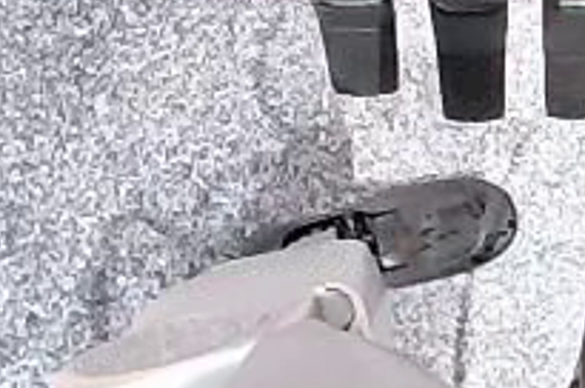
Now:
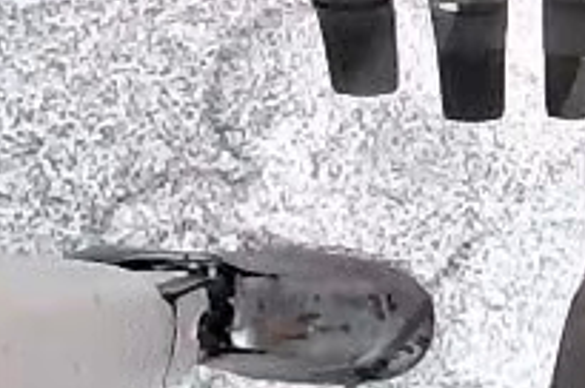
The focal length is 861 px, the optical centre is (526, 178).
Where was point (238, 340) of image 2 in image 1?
[387, 262]
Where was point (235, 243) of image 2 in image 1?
[351, 198]
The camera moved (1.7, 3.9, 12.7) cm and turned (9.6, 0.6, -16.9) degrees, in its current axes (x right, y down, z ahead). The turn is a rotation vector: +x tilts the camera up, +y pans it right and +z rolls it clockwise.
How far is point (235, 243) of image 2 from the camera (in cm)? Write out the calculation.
Same point in image 1: (351, 198)
Lens distortion: small
Without the rotation = (351, 198) rotated by (-9.6, -0.6, 16.9) degrees = (320, 288)
Shift in x = 320 - 235 = 85 px
Pixels from centre = 320 - 526 = -206 px
Depth = (focal length × move right - pixels from centre × move ahead) / shift = (861 × 1.7 - (-206) × 12.7) / 85 = (1463.7 - (-2616.2)) / 85 = 4079.9 / 85 = 48.0 cm
